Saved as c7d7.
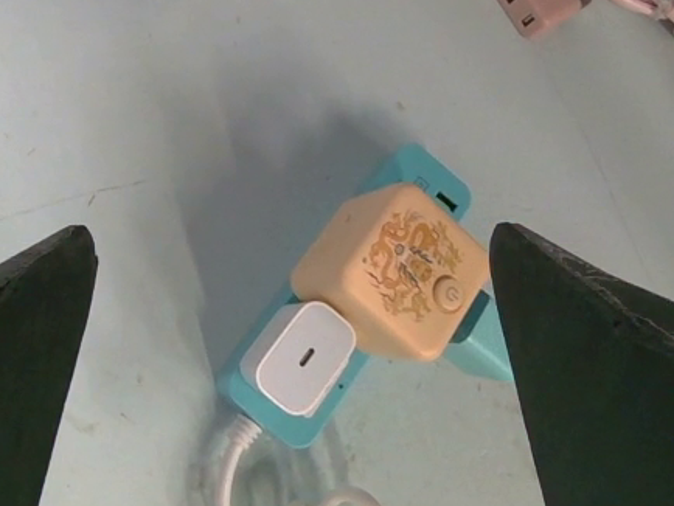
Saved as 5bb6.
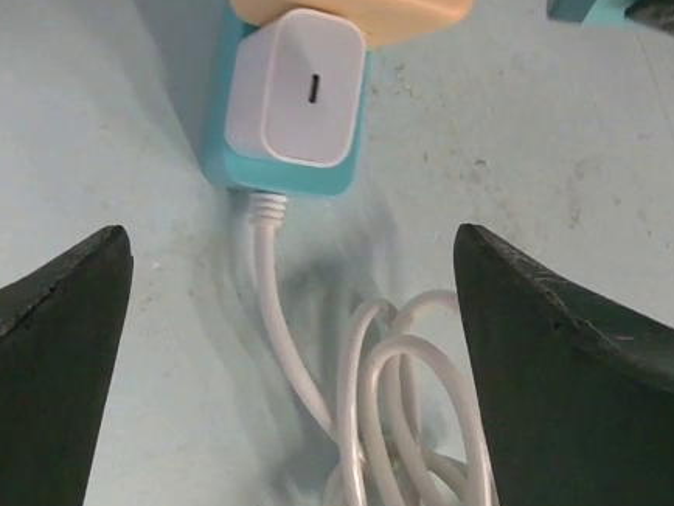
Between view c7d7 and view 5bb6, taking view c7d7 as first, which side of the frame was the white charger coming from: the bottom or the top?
the bottom
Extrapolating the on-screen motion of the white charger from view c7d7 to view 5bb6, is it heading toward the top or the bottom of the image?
the top
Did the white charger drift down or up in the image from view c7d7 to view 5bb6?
up
